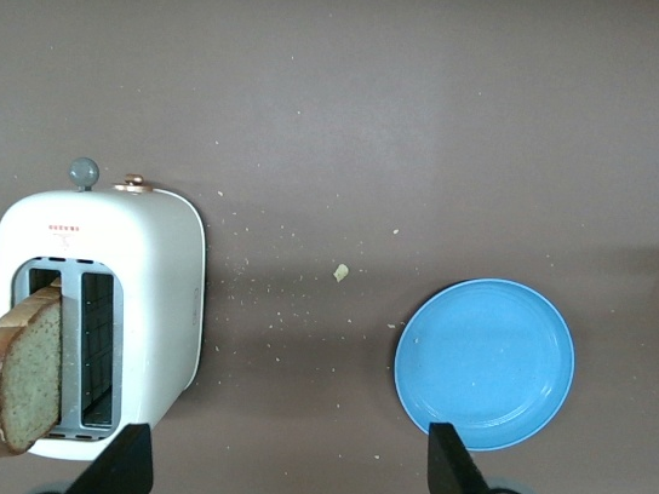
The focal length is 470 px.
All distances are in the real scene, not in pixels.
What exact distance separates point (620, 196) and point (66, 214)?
0.55m

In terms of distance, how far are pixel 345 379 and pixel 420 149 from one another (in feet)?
0.89

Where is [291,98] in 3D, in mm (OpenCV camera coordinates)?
(-41, -158, 500)

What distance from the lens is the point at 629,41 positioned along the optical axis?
1.633 ft

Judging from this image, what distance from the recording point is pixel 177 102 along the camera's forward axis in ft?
1.64

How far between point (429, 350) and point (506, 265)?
128mm

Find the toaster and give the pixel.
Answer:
(113, 305)

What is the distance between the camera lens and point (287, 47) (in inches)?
19.45

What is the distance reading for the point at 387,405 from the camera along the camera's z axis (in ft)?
1.78

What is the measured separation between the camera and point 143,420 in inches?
14.93

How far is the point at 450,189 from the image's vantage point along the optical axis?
51.4cm

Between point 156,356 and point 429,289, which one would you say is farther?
point 429,289

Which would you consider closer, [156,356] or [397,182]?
[156,356]

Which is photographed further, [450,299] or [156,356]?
[450,299]

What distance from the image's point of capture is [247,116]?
19.76 inches

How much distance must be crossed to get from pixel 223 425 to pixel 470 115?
446 mm

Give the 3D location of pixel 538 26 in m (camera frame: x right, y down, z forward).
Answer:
(0.218, -0.231, 0.495)

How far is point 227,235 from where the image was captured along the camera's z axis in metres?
0.52
